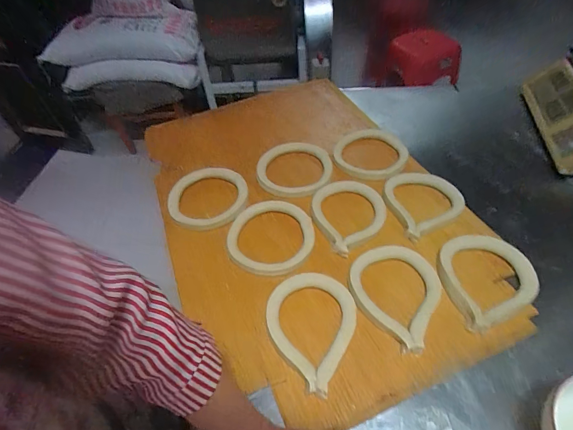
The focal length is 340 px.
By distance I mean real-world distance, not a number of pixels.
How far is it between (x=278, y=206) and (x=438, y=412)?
0.399 meters

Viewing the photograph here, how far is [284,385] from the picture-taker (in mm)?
453

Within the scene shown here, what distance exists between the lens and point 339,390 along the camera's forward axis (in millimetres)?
441

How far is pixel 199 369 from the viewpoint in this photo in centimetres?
31.7

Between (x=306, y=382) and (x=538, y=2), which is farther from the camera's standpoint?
(x=538, y=2)

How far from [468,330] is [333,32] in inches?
62.05

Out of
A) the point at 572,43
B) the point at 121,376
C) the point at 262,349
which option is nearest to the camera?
the point at 121,376

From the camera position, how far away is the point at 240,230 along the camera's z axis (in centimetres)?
62.5

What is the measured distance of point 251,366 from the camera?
481 mm

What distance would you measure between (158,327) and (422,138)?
3.528 feet

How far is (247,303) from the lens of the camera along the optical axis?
1.787 feet

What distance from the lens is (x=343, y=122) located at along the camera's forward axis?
86.5cm

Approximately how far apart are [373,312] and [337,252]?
11.9 centimetres

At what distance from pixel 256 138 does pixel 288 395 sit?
0.547 metres

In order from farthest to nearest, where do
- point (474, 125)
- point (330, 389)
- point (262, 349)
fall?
point (474, 125), point (262, 349), point (330, 389)

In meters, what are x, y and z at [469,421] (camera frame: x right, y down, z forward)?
(0.229, 0.257, 0.419)

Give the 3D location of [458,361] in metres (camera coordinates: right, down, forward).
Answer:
(0.237, 0.201, 0.461)

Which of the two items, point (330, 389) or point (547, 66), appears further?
point (547, 66)

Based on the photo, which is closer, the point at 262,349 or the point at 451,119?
the point at 262,349

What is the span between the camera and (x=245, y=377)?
474 mm

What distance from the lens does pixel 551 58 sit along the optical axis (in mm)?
907

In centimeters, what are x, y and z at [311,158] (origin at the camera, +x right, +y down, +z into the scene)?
(5.6, -12.8, 75.7)

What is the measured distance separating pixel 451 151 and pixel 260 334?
946 mm
